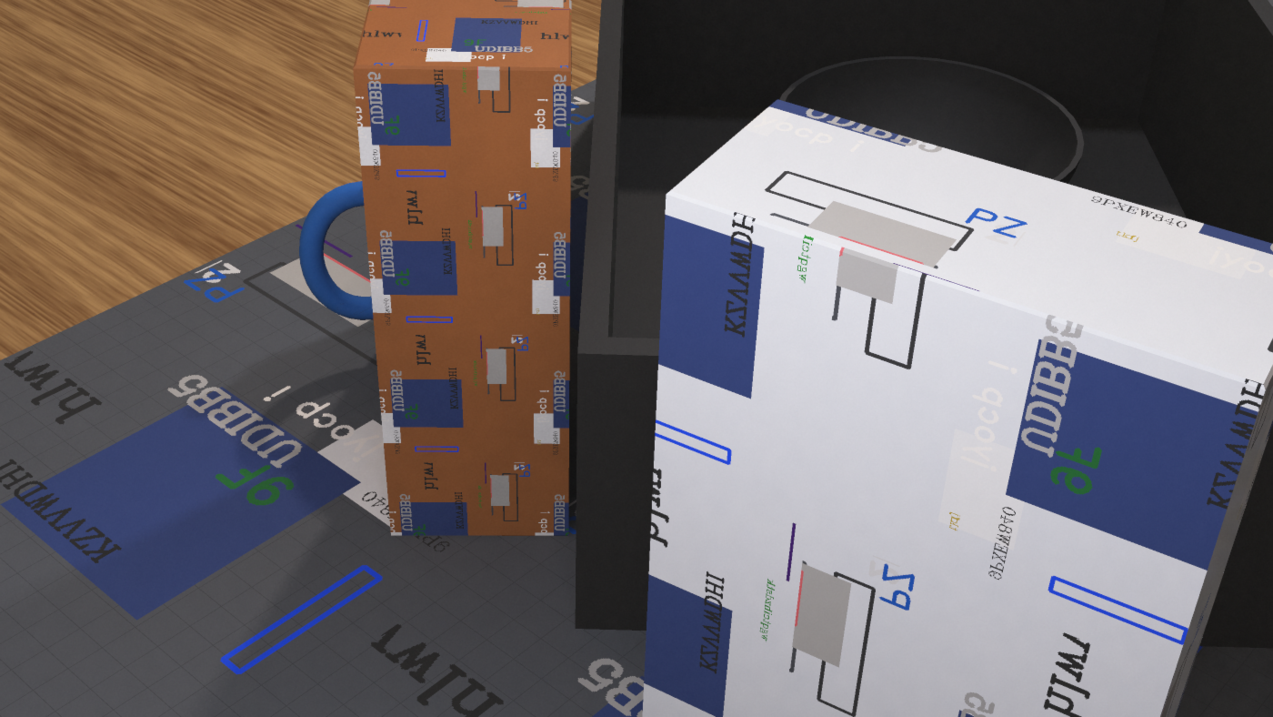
1. What's farther from the viewpoint: the point at <1207, 388> or the box seen at <470, 258>?
box seen at <470, 258>
2. I want to know how far the point at <583, 228> is from the camera. [centimeters] Leave out the unit.
79.0
3. How far are the box seen at <470, 258> and the point at <876, 590> from each other, in centimeters? Leave out the unit.
18.7
4. Find the distance between the point at <876, 590> and the camera. [centimeters] Leave out the unit.
42.7
5. Which has the lower depth value, the point at <441, 351> or the point at <125, 171>?
point at <441, 351>
